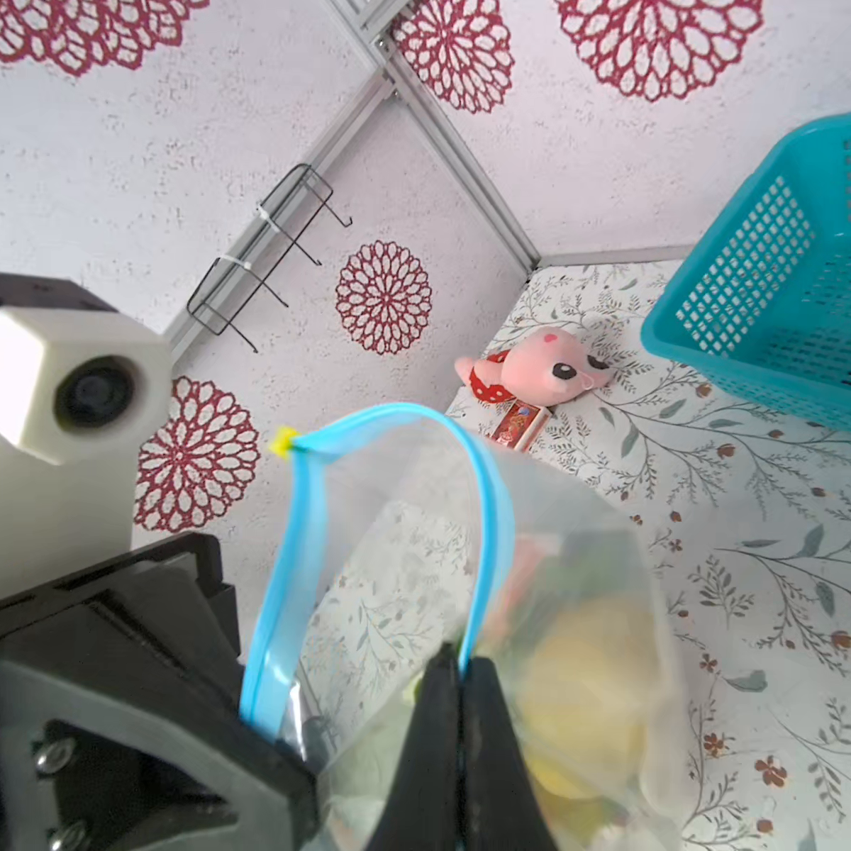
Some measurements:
gripper aperture needed for the pink plush toy @ (540, 374)? Roughly 8.0 cm
